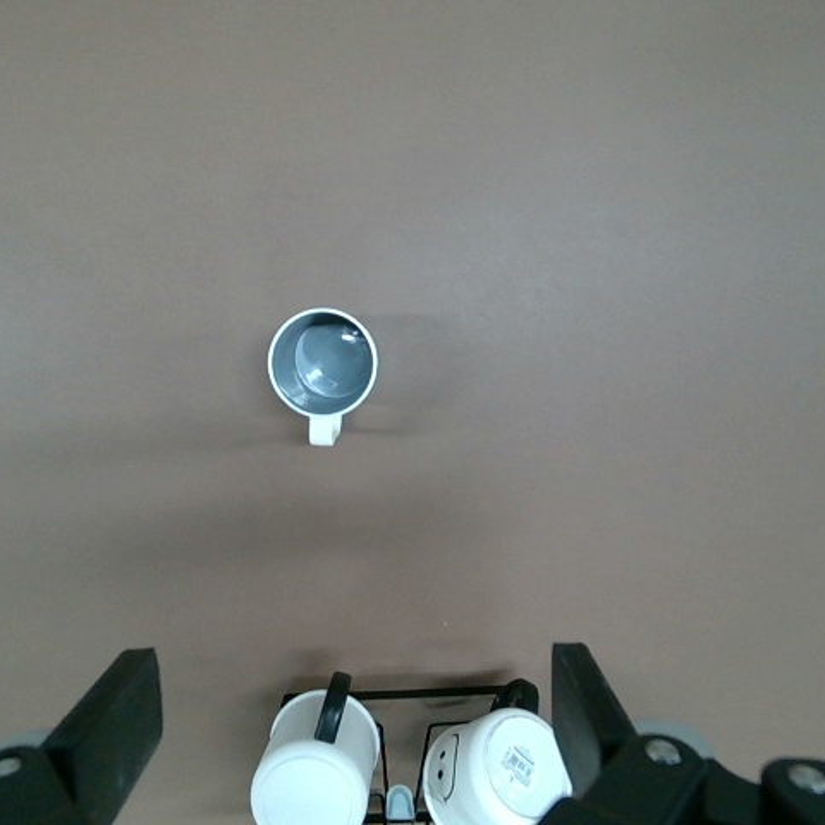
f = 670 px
Suppose the cup at column 322, row 356 was accidentally set down in the white mug at column 494, row 769's spot. To return it, should it go left or right in this view? Return JSON. Answer: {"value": "left"}
Compared with the white mug at column 494, row 769, which side edge of the frame is the cup at column 322, row 356 farther from, left or right? Return JSON. Answer: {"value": "right"}
In pixel coordinates where y counts downward from the top row, which of the cup at column 322, row 356 or the white mug at column 494, row 769 has the smaller y value? Return JSON. Answer: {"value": "the cup"}
If the items were listed from top to bottom as they appear in the image, would the cup at column 322, row 356 come before the white mug at column 494, row 769? Return JSON. Answer: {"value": "yes"}
